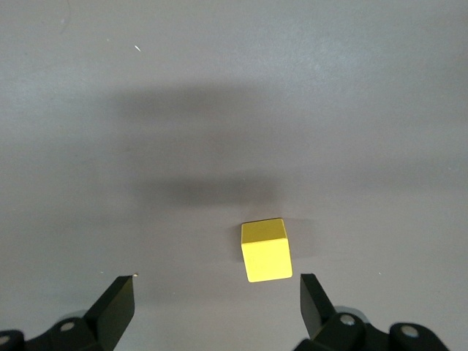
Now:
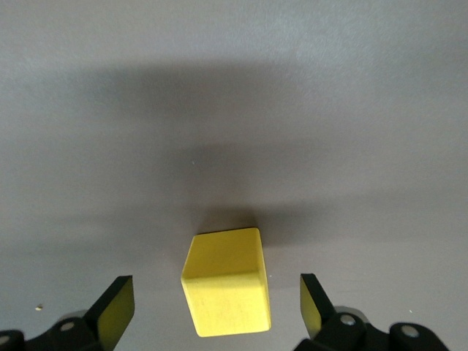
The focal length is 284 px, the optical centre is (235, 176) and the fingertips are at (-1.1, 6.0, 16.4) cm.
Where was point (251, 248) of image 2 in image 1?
[279, 227]
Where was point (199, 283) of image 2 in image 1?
[250, 245]
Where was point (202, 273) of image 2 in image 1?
[251, 240]
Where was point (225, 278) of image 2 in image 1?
[265, 241]
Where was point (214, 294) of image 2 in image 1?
[259, 252]
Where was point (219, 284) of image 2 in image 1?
[262, 245]
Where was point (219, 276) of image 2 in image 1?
[261, 241]
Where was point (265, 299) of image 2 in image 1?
[288, 255]
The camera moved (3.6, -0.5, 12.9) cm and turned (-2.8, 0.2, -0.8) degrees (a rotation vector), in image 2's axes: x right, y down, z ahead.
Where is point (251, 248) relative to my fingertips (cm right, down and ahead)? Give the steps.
Match in image 1: (279, 227)
Lens distortion: small
With the camera's turn undone = (279, 227) rotated by (2.8, -0.2, 0.8) degrees = (277, 213)
Disparity in y = 213 − 248 = -35 px
Pixels from centre = 213 − 176 = 37 px
Depth = (focal length × move down − pixels from centre × move ahead) ÷ disparity = (284 × (-0.5) − 37 × 12.9) ÷ (-35) = (-142 − 477.3) ÷ (-35) = -619.3 ÷ (-35) = 17.7 cm
Right of the camera = (x − centre x) × depth ÷ focal length = (251 − 235) × 17.7 ÷ 284 = 1.0 cm
Down from the camera = (y − centre y) × depth ÷ focal length = (248 − 176) × 17.7 ÷ 284 = 4.5 cm
From the fingertips = (right, down, depth) − fingertips = (1.0, 4.5, 17.7) − (-1.1, 6.0, 16.4) = (2.1, -1.5, 1.3) cm
Between the fingers? maybe
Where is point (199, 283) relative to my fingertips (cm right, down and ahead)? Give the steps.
Match in image 1: (250, 245)
Lens distortion: small
With the camera's turn undone = (250, 245) rotated by (2.8, -0.2, 0.8) degrees = (248, 231)
Disparity in y = 231 − 283 = -52 px
Pixels from centre = 231 − 176 = 55 px
Depth = (focal length × move down − pixels from centre × move ahead) ÷ disparity = (284 × (-0.5) − 55 × 12.9) ÷ (-52) = (-142 − 709.5) ÷ (-52) = -851.5 ÷ (-52) = 16.4 cm
Right of the camera = (x − centre x) × depth ÷ focal length = (199 − 235) × 16.4 ÷ 284 = -2.1 cm
Down from the camera = (y − centre y) × depth ÷ focal length = (283 − 176) × 16.4 ÷ 284 = 6.2 cm
From the fingertips = (right, down, depth) − fingertips = (-2.1, 6.2, 16.4) − (-1.1, 6.0, 16.4) = (-1.0, 0.2, 0.0) cm
Between the fingers? yes
